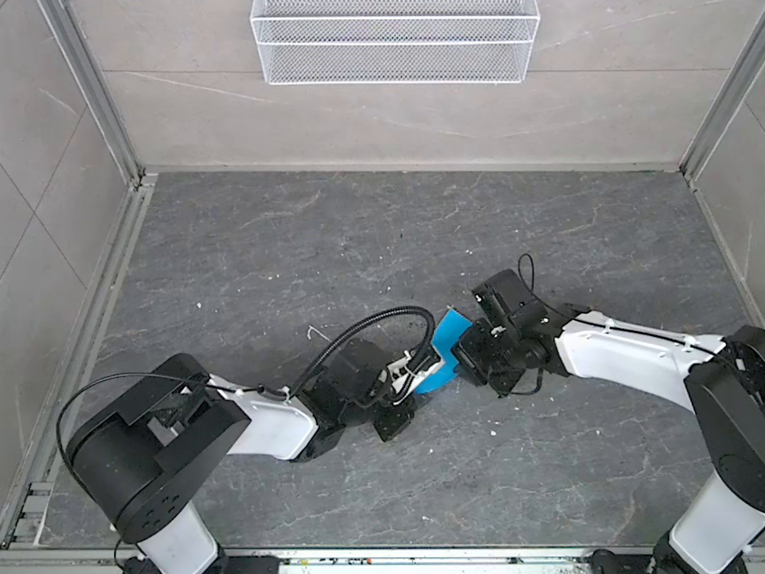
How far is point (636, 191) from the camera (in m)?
1.210
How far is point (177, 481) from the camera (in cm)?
46.2
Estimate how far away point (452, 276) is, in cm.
106.8
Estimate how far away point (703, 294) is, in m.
1.048
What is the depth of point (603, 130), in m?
1.200
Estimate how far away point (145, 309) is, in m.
1.026
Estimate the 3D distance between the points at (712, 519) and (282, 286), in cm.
71.6
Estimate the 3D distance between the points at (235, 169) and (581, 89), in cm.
72.2
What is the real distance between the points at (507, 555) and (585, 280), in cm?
48.2
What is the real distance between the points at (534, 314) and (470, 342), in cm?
12.7
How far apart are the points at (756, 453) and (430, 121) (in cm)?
84.4
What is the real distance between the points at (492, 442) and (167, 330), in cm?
56.4
